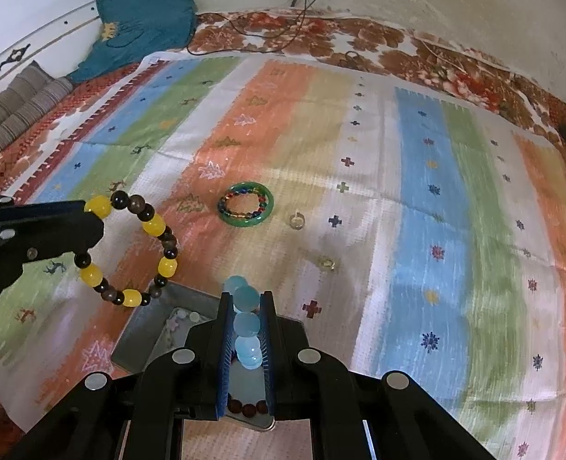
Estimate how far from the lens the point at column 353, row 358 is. 25.0 centimetres
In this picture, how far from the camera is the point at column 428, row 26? 65.8 centimetres
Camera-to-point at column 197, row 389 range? 6.6 centimetres
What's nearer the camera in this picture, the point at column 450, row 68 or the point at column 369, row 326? the point at column 369, row 326
